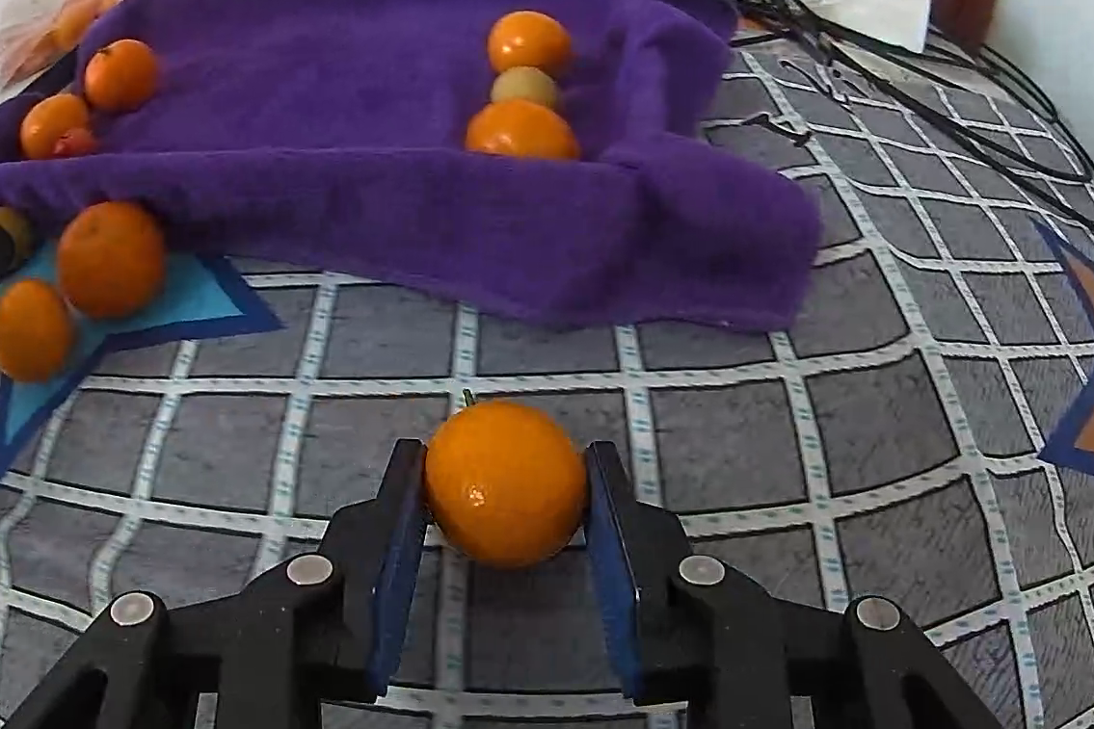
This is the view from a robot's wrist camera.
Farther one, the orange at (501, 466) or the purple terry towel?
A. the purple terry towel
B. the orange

A

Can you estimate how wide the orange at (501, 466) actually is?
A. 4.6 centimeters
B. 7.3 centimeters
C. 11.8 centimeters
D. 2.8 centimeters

D

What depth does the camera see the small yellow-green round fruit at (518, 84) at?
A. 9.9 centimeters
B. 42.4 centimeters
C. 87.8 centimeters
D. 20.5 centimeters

D

